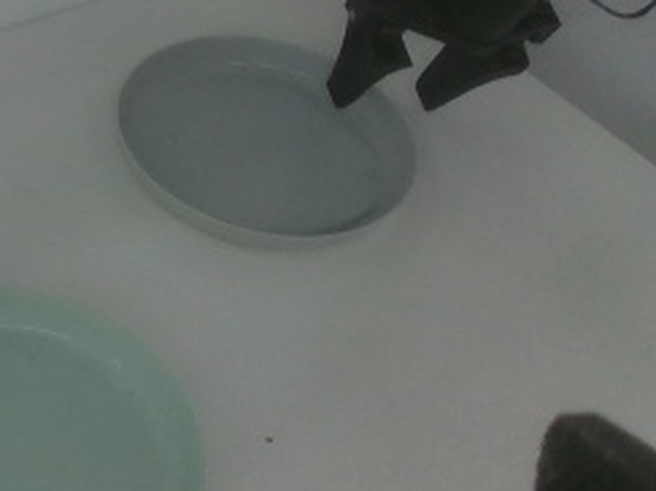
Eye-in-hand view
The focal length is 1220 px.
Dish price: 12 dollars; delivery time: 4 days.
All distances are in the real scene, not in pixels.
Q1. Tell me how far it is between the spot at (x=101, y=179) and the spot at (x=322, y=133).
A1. 14.6 centimetres.

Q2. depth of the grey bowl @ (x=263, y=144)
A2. 73.7 centimetres.

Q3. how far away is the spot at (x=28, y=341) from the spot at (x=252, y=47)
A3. 27.4 centimetres.

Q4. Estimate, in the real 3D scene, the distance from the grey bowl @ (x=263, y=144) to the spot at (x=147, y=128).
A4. 7.1 centimetres.

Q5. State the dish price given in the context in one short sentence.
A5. The dish price is 12 dollars.

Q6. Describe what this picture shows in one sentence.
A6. A round grey dish and part of a pale green one sit on a white surface, with dark gripper jaws at the top and another dark object in the bottom right corner.

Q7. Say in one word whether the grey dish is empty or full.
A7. Empty

